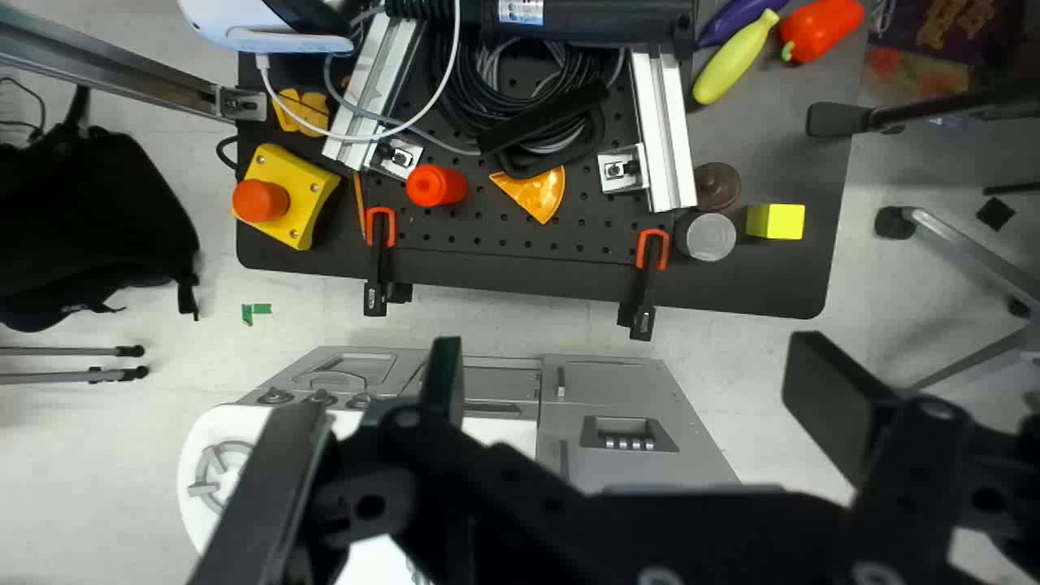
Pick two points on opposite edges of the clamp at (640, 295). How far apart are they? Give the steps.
Real size: about 10.8 cm
Endpoints: (631, 339), (654, 229)
Size in the image = sqrt((654 - 631)^2 + (339 - 229)^2) = 112 px
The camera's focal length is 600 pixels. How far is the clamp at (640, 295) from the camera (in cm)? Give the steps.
Distance from the camera = focal length * real size / size in the image = 600 * 10.8 / 112 = 57.9 cm
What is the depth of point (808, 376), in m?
0.150
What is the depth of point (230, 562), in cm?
8.0
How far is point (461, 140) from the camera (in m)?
0.579
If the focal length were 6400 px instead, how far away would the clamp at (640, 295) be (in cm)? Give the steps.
Distance from the camera = focal length * real size / size in the image = 6400 * 10.8 / 112 = 617.1 cm
